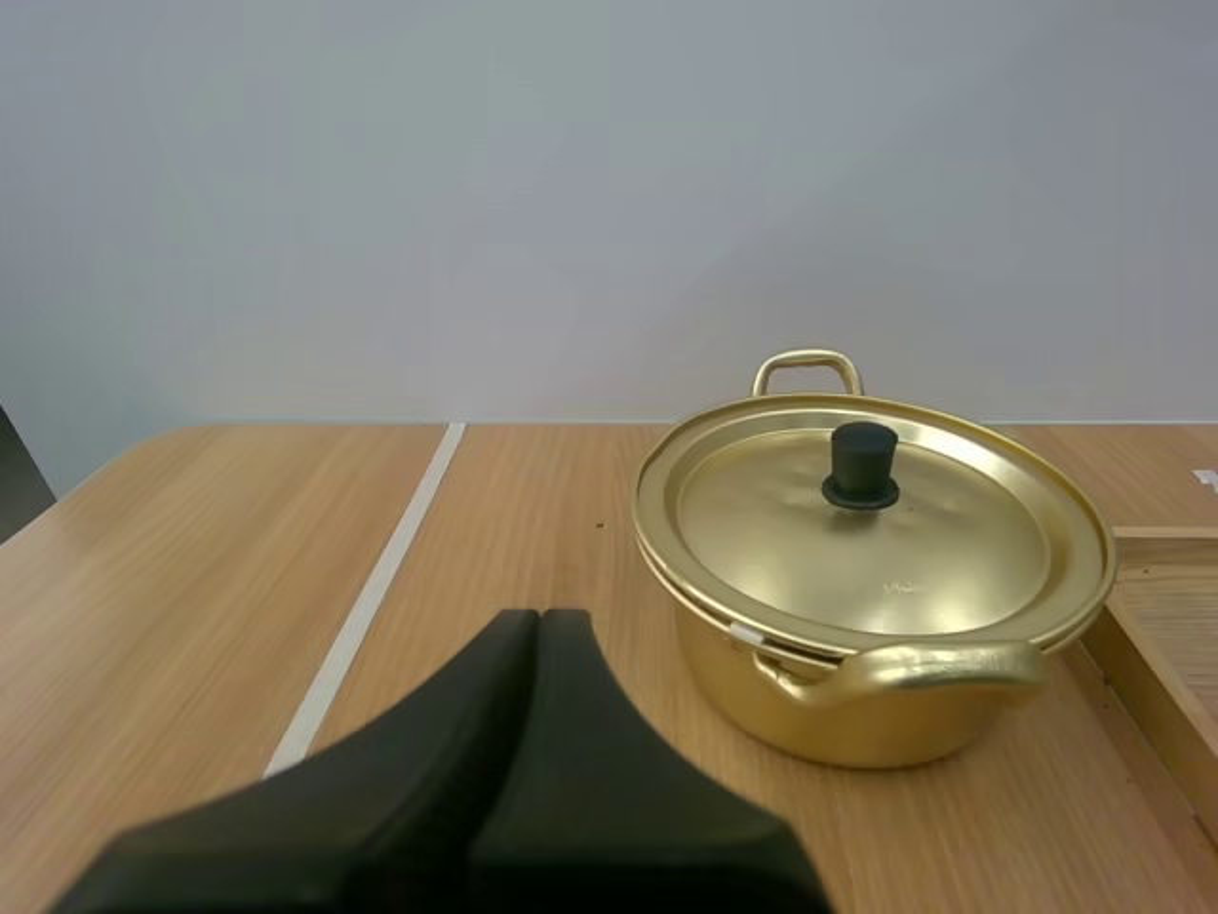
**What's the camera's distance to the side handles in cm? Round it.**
Depth: 20 cm.

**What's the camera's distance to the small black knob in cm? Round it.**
Depth: 26 cm.

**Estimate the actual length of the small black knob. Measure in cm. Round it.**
I'd guess 3 cm.

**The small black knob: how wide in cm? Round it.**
roughly 2 cm

